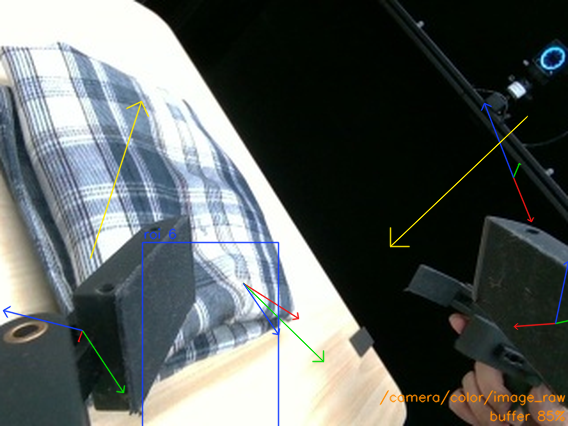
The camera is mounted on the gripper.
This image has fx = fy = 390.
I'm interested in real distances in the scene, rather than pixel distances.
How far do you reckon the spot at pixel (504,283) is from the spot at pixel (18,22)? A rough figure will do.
Around 38 cm.
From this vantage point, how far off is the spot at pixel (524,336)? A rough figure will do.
Depth: 8 cm.
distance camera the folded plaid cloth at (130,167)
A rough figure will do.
I'd estimate 21 cm.
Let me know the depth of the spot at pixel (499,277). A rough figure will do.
9 cm, roughly.
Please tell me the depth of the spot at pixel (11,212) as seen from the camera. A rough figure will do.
The camera is 21 cm from the spot at pixel (11,212).
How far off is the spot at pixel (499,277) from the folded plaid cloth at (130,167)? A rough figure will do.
Best guess: 19 cm.
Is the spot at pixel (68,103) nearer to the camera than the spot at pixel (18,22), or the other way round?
I'd say the spot at pixel (68,103).
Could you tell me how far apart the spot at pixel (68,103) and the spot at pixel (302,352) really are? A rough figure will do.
Around 24 cm, point to point.
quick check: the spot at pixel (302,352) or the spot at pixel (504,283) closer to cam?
The spot at pixel (504,283) is the nearer one.
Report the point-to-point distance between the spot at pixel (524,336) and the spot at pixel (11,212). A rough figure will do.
About 23 cm.
